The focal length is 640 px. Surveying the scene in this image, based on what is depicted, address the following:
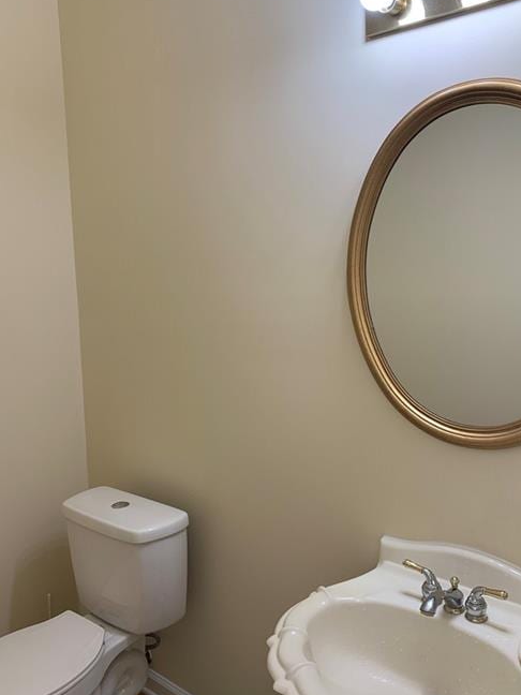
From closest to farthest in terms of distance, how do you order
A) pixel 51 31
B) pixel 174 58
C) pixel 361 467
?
pixel 361 467, pixel 174 58, pixel 51 31

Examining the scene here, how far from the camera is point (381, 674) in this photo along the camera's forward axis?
1.32 m

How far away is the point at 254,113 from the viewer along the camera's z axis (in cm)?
167

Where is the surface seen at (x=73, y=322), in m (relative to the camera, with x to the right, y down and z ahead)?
(-0.66, -0.09, 2.30)

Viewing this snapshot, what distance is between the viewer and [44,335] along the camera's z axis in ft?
7.26

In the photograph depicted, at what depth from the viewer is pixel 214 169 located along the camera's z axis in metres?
1.78

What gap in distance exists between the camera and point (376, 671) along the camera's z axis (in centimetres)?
133

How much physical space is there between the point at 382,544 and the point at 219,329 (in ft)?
2.39

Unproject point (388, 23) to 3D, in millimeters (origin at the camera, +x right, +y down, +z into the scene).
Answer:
(276, -698, 1377)

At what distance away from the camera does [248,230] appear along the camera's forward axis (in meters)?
1.72

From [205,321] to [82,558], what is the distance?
2.66 feet

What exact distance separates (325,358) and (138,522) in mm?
733

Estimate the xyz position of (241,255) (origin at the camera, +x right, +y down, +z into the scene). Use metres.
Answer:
(-0.05, -0.25, 1.75)

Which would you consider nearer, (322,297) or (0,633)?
(322,297)

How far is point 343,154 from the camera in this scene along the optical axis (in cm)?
150

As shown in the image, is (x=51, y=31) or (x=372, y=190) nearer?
(x=372, y=190)

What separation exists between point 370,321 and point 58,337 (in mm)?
1232

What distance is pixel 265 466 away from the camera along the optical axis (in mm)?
1753

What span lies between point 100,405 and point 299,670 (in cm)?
136

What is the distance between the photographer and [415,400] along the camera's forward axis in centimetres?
142

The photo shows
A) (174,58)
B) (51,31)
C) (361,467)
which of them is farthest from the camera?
(51,31)

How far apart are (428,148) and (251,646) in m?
1.43

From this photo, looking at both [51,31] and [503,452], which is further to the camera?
[51,31]
